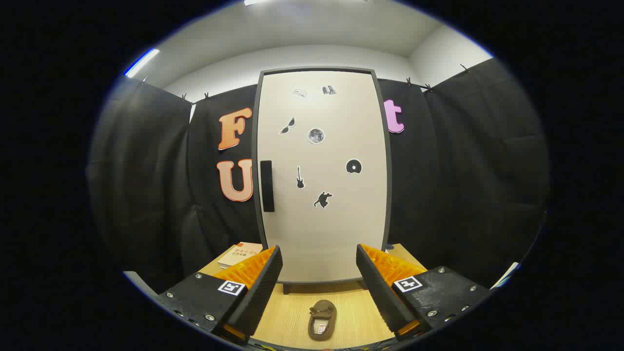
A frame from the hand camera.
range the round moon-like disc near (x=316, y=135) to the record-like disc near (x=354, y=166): 13.0 cm
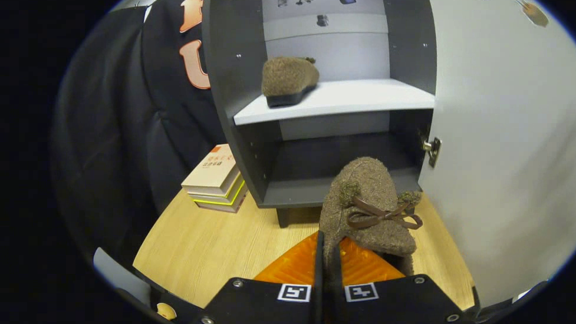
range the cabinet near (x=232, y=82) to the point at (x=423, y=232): 51.0 cm
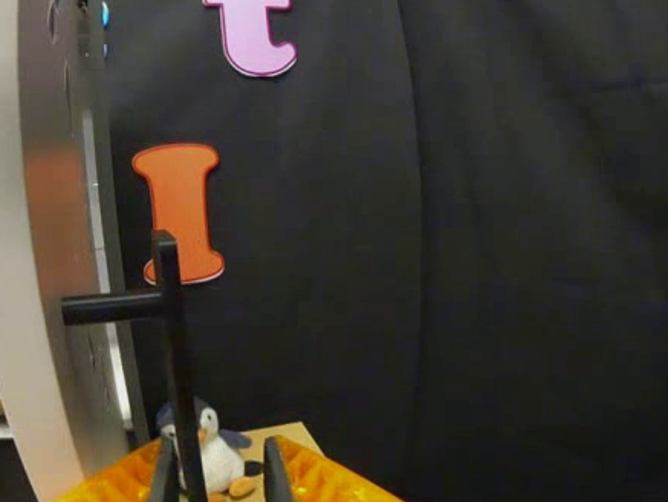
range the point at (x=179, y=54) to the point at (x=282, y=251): 50.0 cm
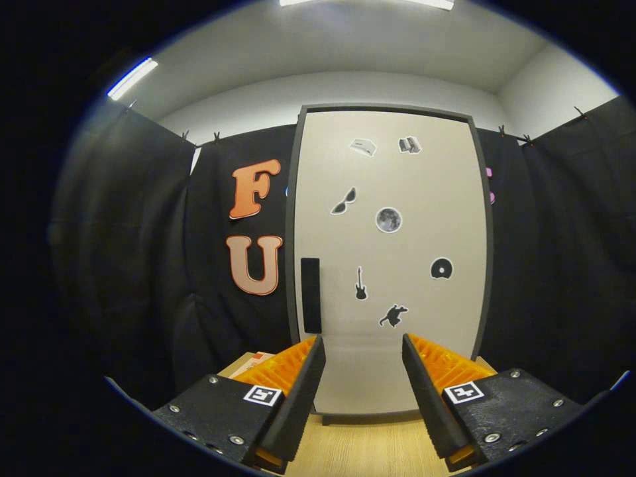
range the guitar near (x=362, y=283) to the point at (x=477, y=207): 28.5 cm
